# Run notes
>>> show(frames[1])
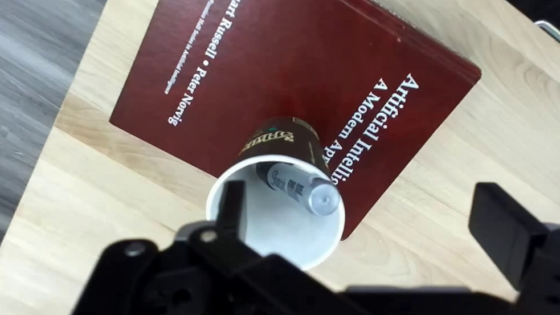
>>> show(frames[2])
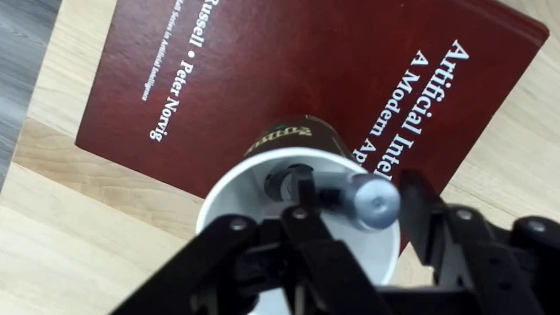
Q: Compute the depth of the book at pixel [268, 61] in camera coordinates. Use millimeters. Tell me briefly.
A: About 260 millimeters from the camera.
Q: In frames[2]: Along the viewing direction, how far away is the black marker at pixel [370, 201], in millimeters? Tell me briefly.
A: Close to 155 millimeters.
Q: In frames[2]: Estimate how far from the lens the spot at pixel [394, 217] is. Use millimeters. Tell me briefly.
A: Somewhere near 156 millimeters.
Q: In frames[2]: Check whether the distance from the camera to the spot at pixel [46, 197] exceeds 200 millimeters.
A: yes
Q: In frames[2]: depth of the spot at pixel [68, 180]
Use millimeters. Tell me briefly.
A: The camera is 335 millimeters from the spot at pixel [68, 180].
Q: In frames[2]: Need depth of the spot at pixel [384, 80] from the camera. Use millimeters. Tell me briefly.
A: 261 millimeters, roughly.
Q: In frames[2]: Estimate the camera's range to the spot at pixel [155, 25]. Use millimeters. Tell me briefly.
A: Its depth is about 254 millimeters.
